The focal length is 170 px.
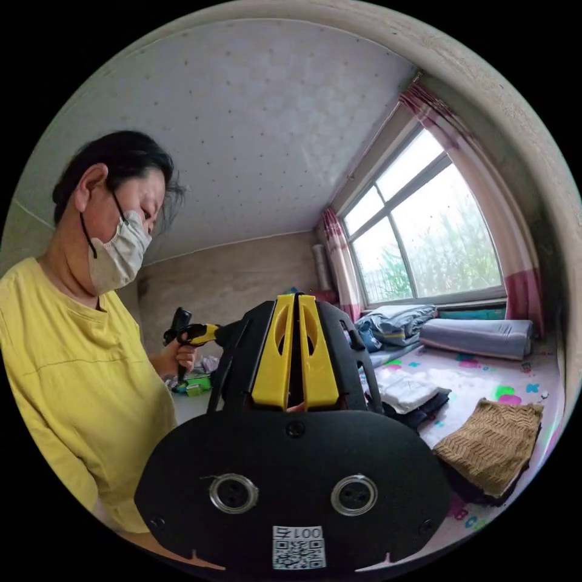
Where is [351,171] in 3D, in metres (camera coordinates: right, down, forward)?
(0.901, -1.887, 2.085)

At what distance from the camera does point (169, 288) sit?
10.747 ft

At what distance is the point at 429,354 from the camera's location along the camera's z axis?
1.075 meters

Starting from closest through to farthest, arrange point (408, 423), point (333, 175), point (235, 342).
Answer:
point (235, 342) → point (408, 423) → point (333, 175)

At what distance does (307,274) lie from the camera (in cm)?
371.7

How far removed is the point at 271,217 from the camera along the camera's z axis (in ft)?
9.888

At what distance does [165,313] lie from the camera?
3185mm

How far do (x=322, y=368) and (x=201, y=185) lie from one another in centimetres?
268.4

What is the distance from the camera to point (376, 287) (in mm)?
2635

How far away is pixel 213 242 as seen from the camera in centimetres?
336.5

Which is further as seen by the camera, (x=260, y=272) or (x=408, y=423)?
(x=260, y=272)

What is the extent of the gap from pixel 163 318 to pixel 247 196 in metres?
3.108

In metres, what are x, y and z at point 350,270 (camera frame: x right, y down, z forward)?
(1.002, -0.451, 2.848)

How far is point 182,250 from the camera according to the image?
3320 mm

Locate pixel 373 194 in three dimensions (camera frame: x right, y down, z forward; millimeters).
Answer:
(1198, -1488, 2088)

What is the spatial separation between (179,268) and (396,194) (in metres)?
4.292

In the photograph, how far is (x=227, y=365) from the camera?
70 mm

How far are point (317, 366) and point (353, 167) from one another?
112.86 inches

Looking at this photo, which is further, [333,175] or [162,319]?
[162,319]

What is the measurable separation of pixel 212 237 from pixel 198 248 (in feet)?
1.807

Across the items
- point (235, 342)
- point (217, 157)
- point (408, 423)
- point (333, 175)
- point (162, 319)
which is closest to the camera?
point (235, 342)

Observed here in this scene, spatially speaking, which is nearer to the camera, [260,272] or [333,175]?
[333,175]

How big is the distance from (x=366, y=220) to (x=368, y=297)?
1332 mm
